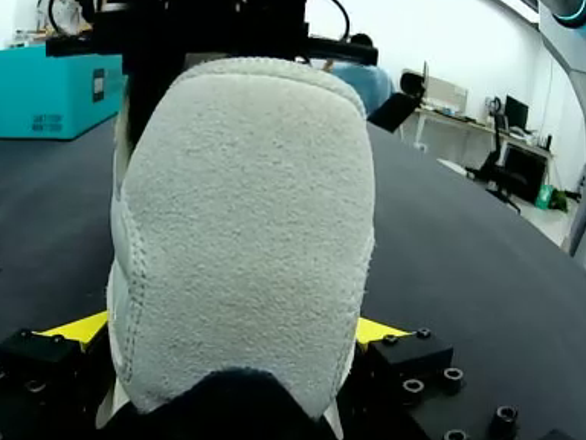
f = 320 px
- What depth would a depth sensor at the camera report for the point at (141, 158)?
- 0.06 m.
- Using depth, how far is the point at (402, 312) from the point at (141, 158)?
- 0.17 m.
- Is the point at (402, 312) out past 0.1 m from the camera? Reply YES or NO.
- YES.
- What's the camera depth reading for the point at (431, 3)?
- 2.84 m.
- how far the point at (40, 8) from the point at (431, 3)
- 4.31 m.
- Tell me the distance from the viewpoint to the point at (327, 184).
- 0.07 m.
